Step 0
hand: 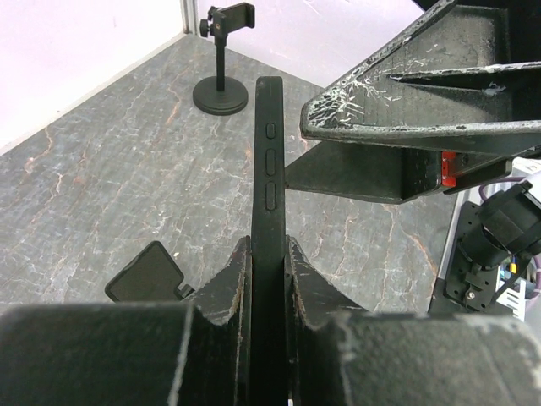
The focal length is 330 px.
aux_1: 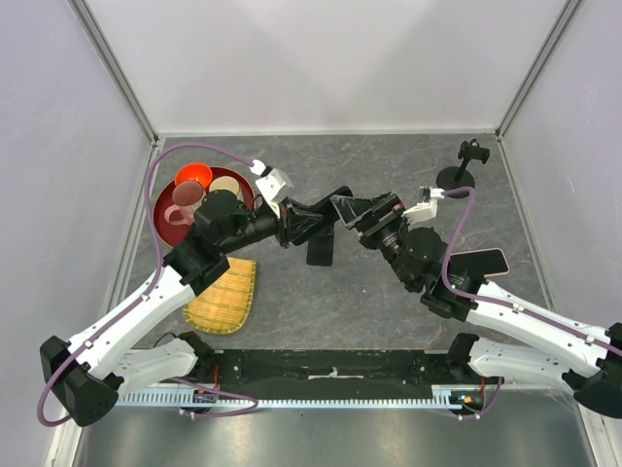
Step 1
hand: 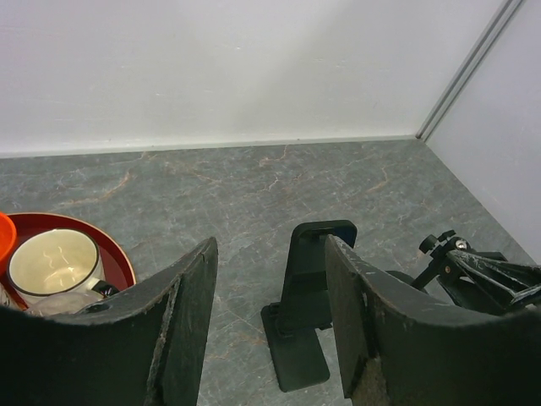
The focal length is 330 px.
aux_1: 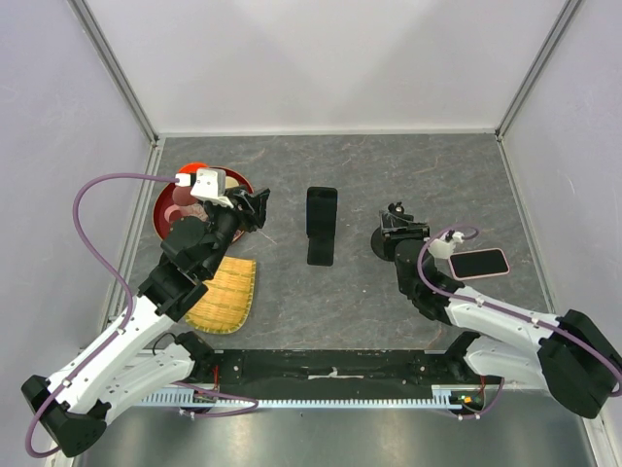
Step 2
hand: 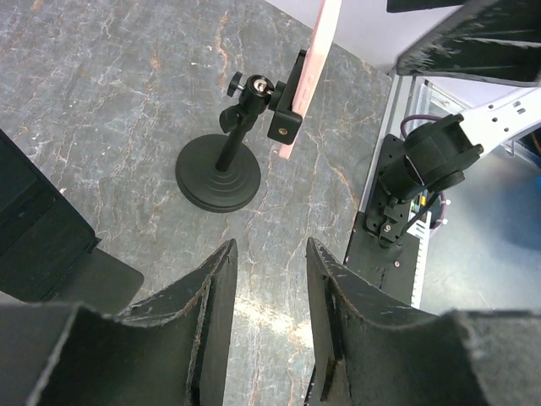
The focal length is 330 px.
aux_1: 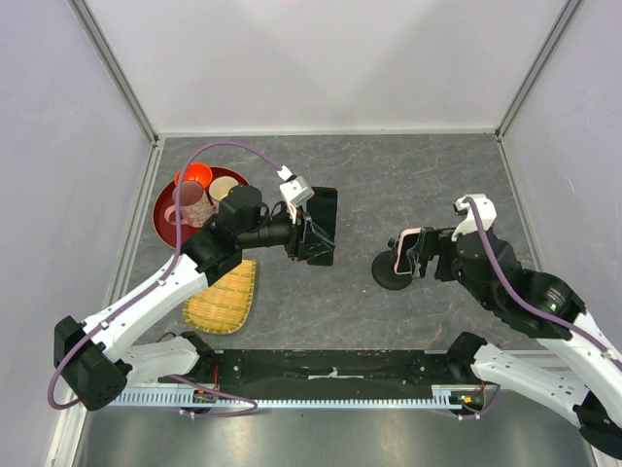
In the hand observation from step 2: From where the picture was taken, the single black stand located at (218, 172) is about 42.4 centimeters away.
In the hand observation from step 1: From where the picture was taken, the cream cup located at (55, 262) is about 36.9 centimeters away.
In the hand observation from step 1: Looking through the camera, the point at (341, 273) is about 11.3 centimeters away.
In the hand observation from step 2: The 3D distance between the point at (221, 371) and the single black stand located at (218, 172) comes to 34.1 centimeters.
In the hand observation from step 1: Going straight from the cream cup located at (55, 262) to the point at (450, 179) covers 82.9 centimeters.
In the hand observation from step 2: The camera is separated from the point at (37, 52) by 42.5 centimeters.
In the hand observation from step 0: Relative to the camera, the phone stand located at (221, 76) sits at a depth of 64.0 centimeters.
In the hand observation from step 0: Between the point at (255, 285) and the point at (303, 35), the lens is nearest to the point at (255, 285).
